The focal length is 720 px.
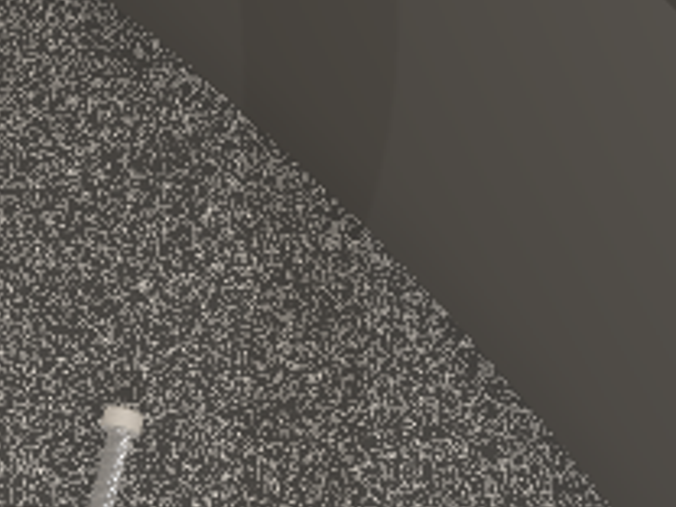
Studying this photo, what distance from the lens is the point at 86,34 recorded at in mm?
556

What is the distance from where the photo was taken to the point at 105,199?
1.608 feet

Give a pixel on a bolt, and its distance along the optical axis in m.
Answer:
(112, 469), 0.391 m

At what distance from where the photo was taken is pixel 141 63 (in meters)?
0.56

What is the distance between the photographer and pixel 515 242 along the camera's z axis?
0.47m

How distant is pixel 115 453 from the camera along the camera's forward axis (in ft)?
1.30
